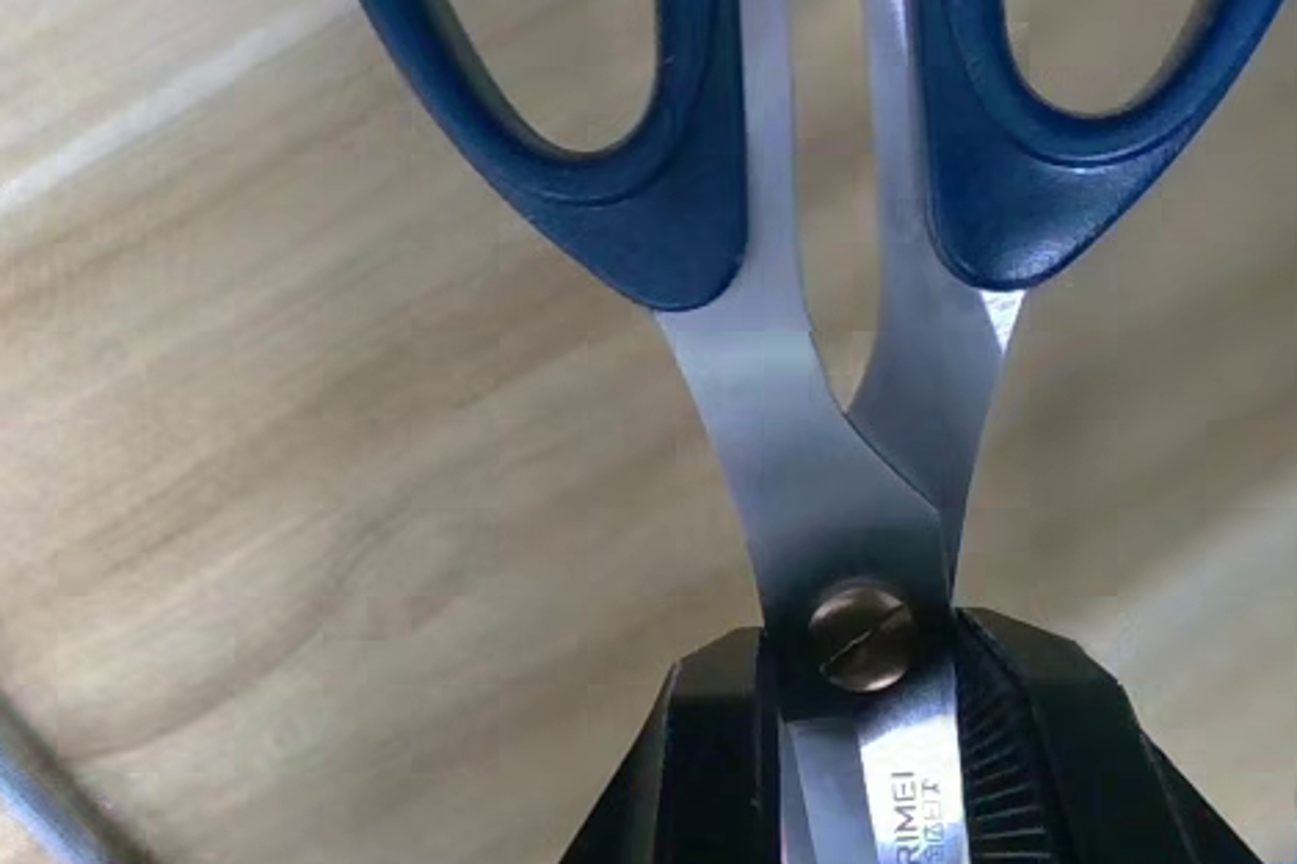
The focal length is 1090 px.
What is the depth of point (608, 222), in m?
0.080
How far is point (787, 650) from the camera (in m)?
0.100
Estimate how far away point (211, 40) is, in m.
0.143
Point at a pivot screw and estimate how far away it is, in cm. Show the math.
Position in the image: (862, 639)
Opposite edges: (807, 636), (923, 636)
Span in the image = 923 - 807 = 116 px
Real span: about 1.0 cm
Distance from the camera = focal length * real span / span in the image = 1090 * 1.0 / 116 = 9.4 cm
